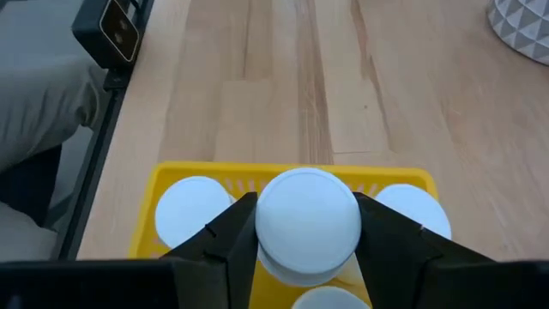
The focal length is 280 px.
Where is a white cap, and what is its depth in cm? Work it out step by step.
Location: (195, 200)
Opposite edges: (157, 231), (217, 182)
Size in pixels = √((217 − 157)² + (231 − 182)²) = 77 px
Real size ≈ 3.5 cm
Distance = focal length × real size ÷ size in pixels = 280 × 3.5 ÷ 77 = 12.7 cm
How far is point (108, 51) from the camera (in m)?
0.244
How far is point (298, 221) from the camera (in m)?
0.091
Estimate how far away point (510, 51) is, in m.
0.252
